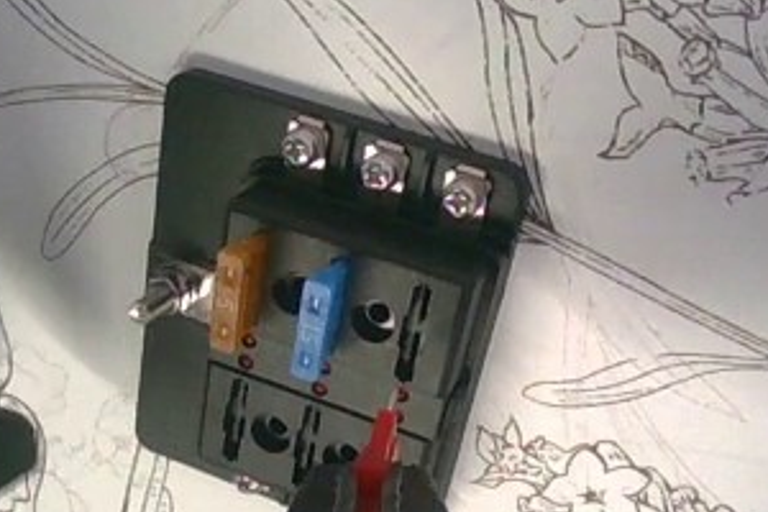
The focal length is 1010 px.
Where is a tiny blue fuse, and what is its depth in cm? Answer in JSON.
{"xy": [323, 303], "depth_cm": 16.5}
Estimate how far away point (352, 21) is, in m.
0.175
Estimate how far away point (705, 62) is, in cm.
15.8
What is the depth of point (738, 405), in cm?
17.9
